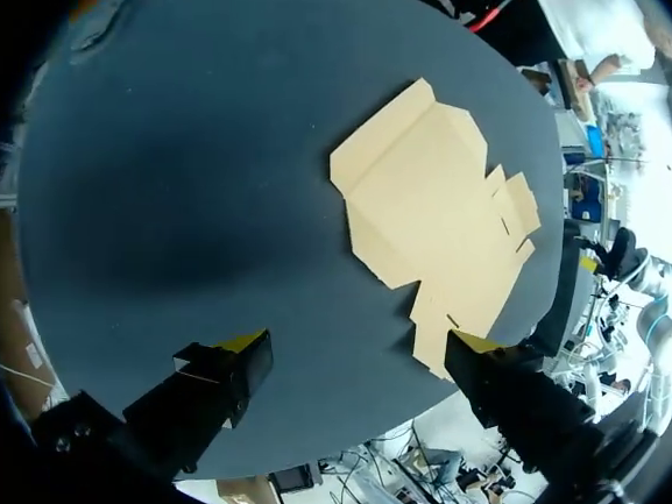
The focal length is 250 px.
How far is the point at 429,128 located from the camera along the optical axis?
0.851 feet

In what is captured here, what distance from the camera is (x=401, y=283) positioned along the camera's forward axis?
0.269 m

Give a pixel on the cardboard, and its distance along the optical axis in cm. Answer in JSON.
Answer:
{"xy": [436, 212], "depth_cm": 28.1}

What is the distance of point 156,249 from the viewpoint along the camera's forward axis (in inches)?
6.66

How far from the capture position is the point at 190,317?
18.8 centimetres

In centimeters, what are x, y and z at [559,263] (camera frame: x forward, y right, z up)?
(55.9, 73.4, -4.1)

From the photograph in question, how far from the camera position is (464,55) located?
27.0 centimetres

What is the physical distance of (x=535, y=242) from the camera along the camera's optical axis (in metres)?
0.429

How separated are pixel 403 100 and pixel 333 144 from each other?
0.109 m

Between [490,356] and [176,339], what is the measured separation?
239mm

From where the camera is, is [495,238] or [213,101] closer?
[213,101]

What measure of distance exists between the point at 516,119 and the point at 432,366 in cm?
50.3

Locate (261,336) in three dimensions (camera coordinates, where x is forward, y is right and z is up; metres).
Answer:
(0.101, -0.033, -0.037)

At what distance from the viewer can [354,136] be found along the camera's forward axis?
220 millimetres

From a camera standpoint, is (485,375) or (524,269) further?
(524,269)

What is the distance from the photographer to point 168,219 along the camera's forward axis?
17.1cm

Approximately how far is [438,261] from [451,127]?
18.5 centimetres

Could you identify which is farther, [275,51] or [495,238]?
[495,238]
